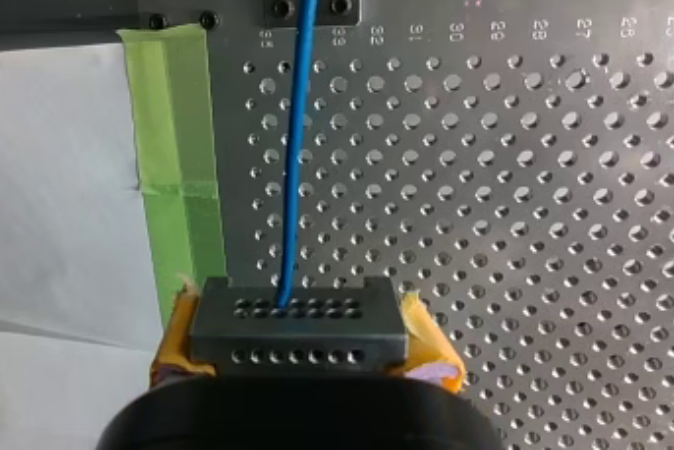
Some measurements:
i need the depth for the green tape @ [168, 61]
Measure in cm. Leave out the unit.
33.9
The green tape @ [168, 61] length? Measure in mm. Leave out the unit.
154
